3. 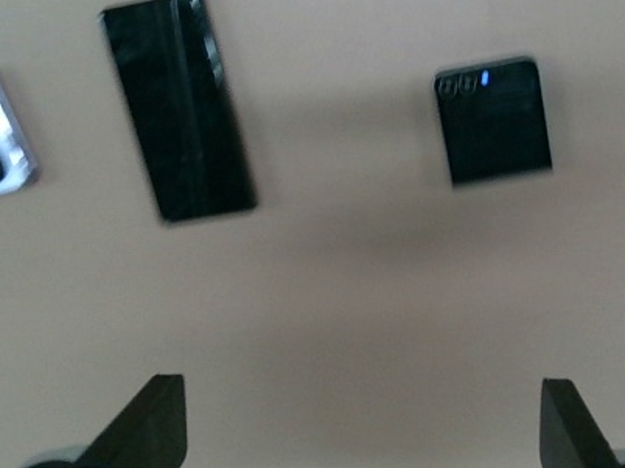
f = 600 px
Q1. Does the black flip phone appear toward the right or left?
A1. right

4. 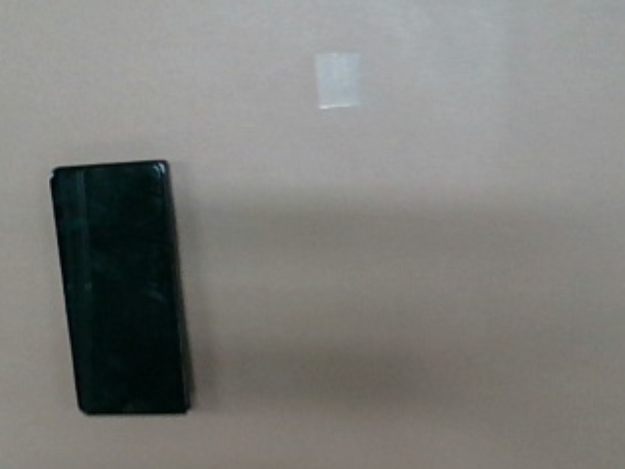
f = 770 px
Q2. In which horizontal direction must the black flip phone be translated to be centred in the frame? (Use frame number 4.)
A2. right

